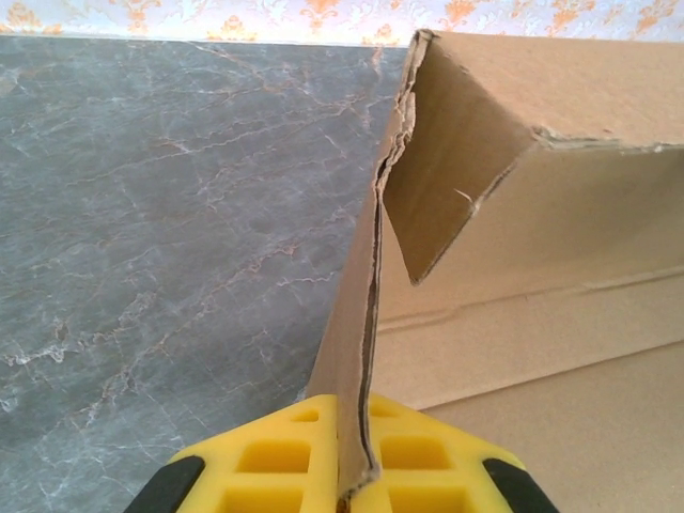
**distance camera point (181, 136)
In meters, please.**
0.268 meters

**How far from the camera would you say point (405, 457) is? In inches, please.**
2.8 inches

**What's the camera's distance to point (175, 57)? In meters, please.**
0.299 meters

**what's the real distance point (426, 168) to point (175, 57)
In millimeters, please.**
261 millimeters

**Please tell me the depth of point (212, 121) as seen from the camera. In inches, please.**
11.0 inches

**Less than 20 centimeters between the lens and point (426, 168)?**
yes

